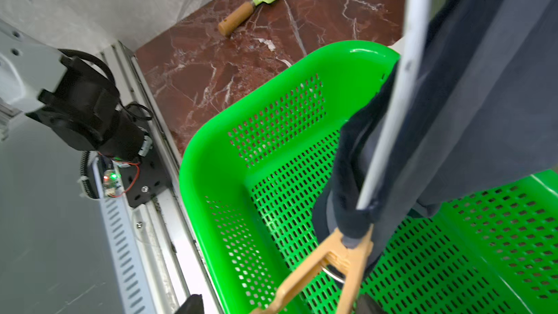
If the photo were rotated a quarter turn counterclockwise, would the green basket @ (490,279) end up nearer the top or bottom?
Top
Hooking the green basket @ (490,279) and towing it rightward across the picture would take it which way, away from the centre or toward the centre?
Away from the centre
